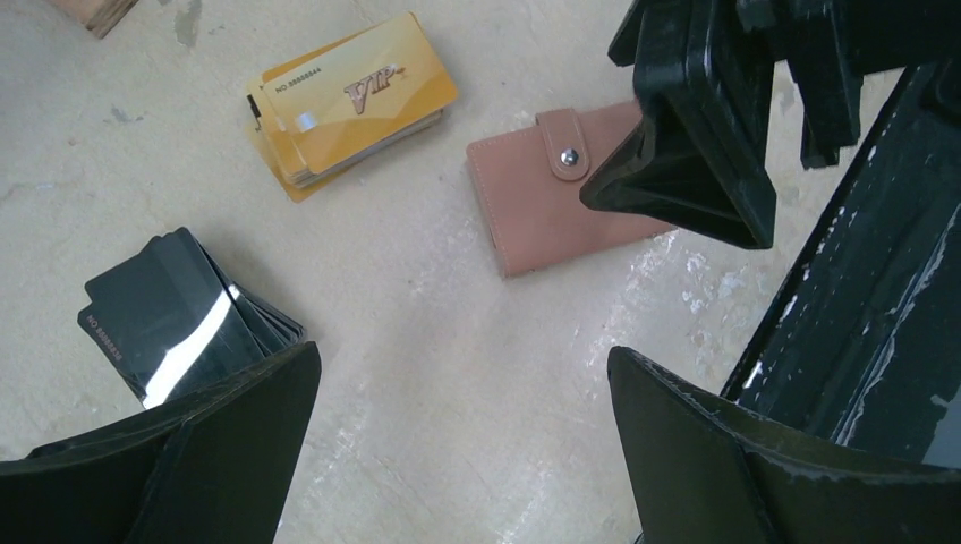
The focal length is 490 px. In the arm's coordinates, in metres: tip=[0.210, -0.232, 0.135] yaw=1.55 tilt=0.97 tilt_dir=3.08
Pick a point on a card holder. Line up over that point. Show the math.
Card holder: pixel (535, 163)
Where the gripper would land: (458, 347)
Error right in the image ≈ 0.041 m
Error up in the image ≈ 0.100 m
Image right, in the arm's axes = (cos(yaw), sin(yaw)) = (cos(1.55), sin(1.55)) = (0.021, 1.000)
Image up, in the arm's axes = (-sin(yaw), cos(yaw)) = (-1.000, 0.021)
Move = error right × image right + error up × image up = 0.041 × (0.021, 1.000) + 0.100 × (-1.000, 0.021) = (-0.099, 0.043) m
Goal = tip + move = (0.210, -0.232) + (-0.099, 0.043) = (0.111, -0.189) m
Distance to move = √((-0.099)² + 0.043²) = 0.108 m
Lined up before the move (within 0.02 m)? 0.108 ≥ 0.02, so no
